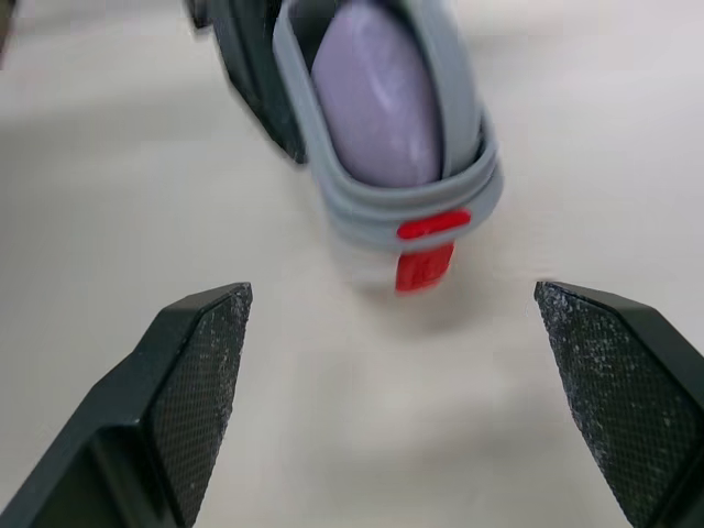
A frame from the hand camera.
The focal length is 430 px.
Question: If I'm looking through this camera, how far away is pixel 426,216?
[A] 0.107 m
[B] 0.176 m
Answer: [A] 0.107 m

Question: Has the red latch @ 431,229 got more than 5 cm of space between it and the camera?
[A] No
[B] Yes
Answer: [B] Yes

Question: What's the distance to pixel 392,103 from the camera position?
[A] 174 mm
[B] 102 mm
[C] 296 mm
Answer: [B] 102 mm

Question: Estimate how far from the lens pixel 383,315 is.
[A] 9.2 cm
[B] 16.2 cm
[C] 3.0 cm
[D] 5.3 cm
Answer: [B] 16.2 cm

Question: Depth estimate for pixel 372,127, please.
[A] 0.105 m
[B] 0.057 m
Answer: [A] 0.105 m

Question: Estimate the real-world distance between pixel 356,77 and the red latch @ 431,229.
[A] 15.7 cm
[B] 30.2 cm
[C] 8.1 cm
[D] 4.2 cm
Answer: [D] 4.2 cm

